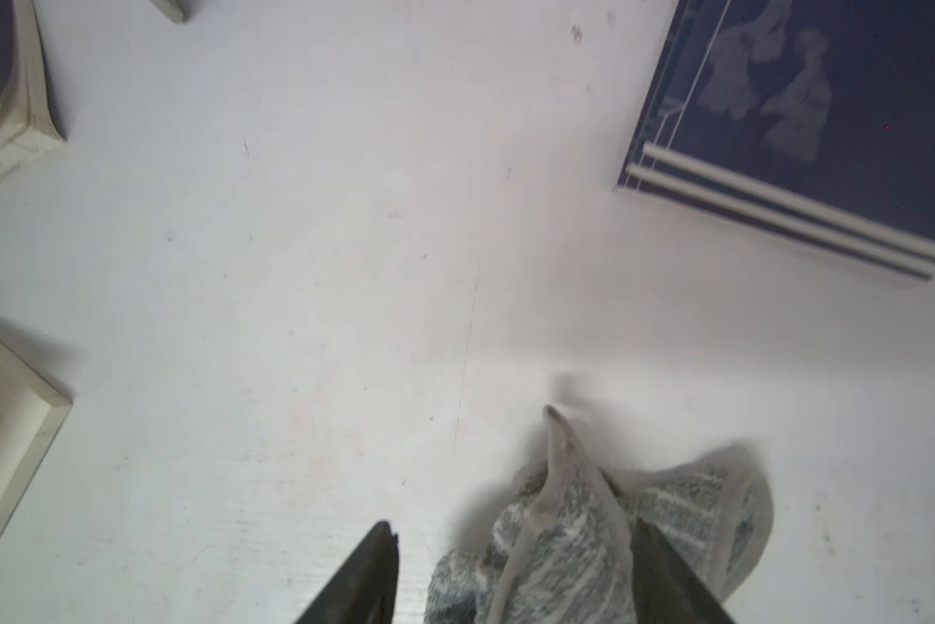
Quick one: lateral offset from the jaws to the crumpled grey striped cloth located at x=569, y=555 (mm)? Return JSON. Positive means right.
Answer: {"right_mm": 21}
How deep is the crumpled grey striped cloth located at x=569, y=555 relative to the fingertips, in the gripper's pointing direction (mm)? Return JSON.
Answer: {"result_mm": 23}
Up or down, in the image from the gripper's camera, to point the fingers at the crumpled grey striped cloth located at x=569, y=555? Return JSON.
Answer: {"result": "down"}
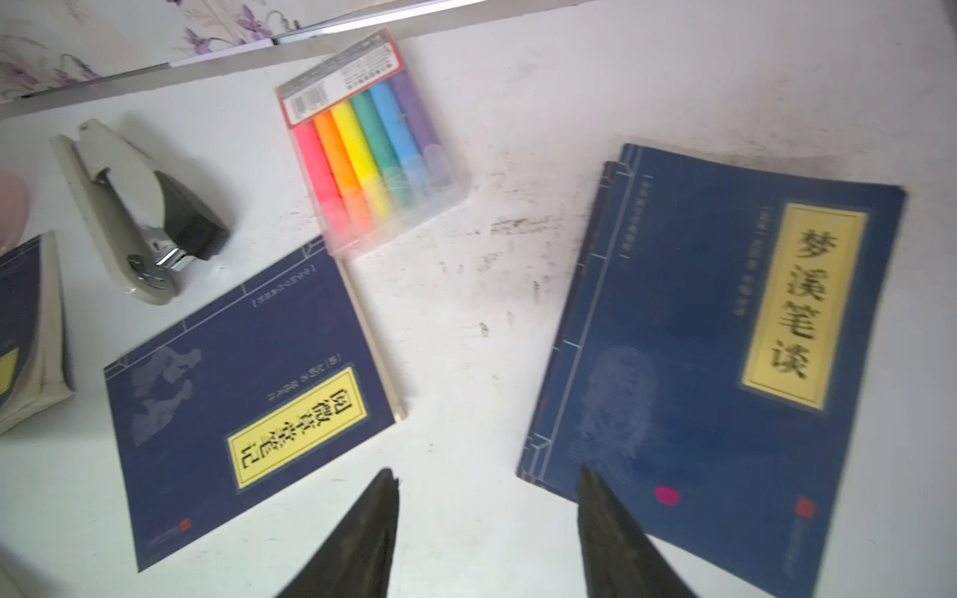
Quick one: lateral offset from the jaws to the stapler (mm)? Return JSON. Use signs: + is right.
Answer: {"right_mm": -239}
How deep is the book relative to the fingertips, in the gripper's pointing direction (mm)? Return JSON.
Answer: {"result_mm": 79}
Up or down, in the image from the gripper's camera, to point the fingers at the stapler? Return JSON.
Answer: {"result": "up"}
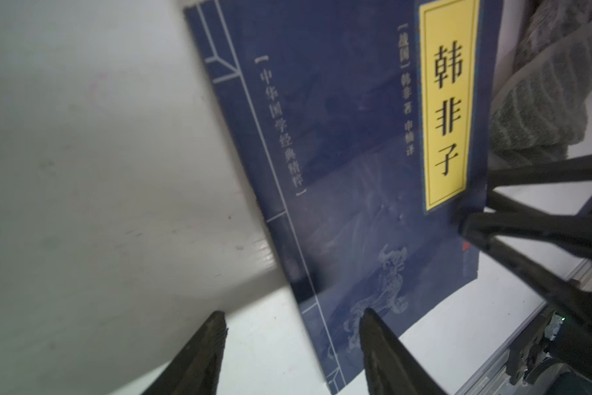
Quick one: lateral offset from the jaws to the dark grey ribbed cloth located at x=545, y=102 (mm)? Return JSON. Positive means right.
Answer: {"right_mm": 171}
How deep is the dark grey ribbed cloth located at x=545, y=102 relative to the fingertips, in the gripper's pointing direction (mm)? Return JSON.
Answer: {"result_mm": 98}
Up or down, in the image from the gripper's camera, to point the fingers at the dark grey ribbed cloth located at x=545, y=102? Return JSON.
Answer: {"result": "up"}
